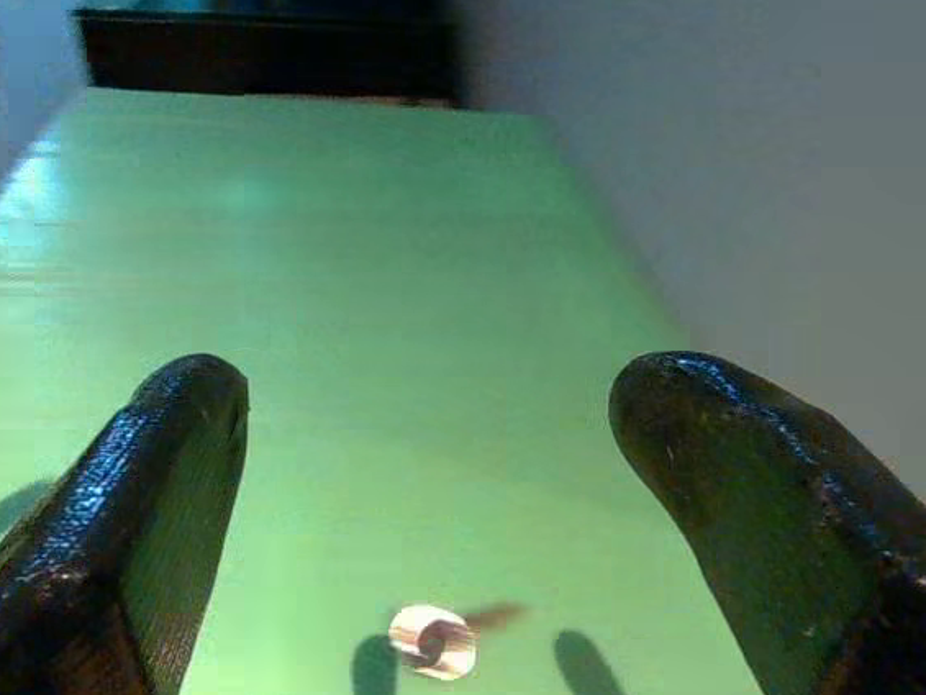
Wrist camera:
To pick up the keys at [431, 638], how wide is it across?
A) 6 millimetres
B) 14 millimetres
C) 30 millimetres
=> C
